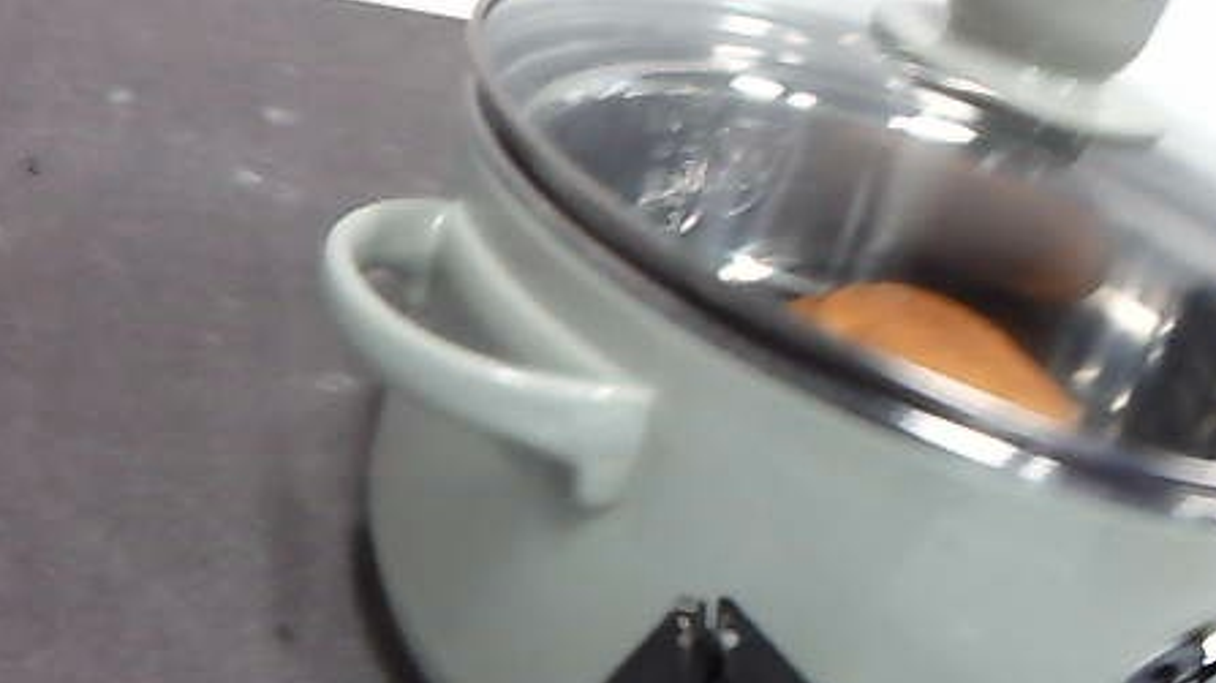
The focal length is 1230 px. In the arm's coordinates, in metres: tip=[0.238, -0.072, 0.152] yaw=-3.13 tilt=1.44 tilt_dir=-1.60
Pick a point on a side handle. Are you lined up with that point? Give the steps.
Side handle: at (482, 344)
Spot straight below the gripper: below the picture
Offset right in the picture ≈ -0.035 m
Offset up in the picture ≈ 0.099 m
Picture right, in the arm's axes = (cos(yaw), sin(yaw)) = (cos(-3.13), sin(-3.13)) = (-1.000, -0.012)
Picture up, in the arm's axes = (-sin(yaw), cos(yaw)) = (0.012, -1.000)
Move = offset right × picture right + offset up × picture up = -0.035 × (-1.000, -0.012) + 0.099 × (0.012, -1.000) = (0.036, -0.099) m
New position = tip + move = (0.238, -0.072) + (0.036, -0.099) = (0.274, -0.171) m
Length of the move = √(0.036² + (-0.099)²) = 0.105 m
Lined up (within 0.02 m)? 0.105 ≥ 0.02, so no
